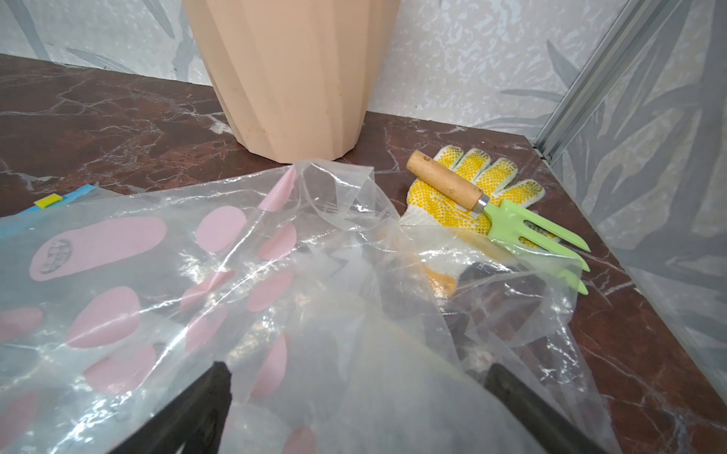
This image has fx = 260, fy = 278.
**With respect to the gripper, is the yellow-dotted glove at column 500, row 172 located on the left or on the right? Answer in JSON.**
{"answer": "right"}

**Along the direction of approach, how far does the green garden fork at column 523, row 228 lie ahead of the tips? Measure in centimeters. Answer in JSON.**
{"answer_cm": 16.3}

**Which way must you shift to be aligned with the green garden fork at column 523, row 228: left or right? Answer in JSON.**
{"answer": "right"}

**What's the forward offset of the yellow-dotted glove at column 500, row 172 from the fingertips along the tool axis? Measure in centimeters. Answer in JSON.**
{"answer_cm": 24.4}

